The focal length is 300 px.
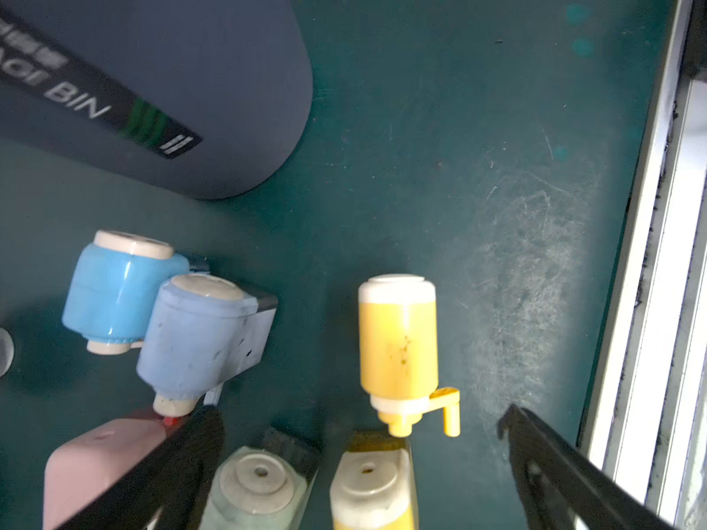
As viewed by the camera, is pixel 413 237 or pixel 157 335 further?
pixel 413 237

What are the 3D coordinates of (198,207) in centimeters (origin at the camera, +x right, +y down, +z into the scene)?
(-14.8, -5.2, 28.8)

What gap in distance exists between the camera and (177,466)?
0.074 metres

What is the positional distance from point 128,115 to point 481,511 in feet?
1.081

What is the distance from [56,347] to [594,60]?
54.7 centimetres

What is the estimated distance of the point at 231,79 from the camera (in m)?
0.170

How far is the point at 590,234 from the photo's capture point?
22.3cm

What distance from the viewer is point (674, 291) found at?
21.0 centimetres

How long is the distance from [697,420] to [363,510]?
0.782ft

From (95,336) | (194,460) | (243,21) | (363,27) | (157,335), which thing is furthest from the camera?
(363,27)

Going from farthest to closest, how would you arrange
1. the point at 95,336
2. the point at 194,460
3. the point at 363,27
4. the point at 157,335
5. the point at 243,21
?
the point at 363,27 > the point at 95,336 > the point at 157,335 > the point at 243,21 > the point at 194,460

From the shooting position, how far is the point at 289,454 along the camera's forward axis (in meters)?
0.231

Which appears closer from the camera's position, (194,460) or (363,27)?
(194,460)

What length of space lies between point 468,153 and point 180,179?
0.226m

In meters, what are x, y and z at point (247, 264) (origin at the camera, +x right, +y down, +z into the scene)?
(-0.096, -0.001, 0.274)

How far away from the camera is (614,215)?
0.725 feet

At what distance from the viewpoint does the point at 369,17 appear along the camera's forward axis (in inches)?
10.50

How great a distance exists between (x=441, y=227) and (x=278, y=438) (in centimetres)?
21.0

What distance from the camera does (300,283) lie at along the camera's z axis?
0.865 ft

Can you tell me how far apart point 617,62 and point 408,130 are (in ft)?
0.563

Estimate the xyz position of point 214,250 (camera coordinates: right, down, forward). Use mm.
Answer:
(-129, -13, 282)

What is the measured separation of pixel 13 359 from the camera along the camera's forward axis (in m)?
0.316
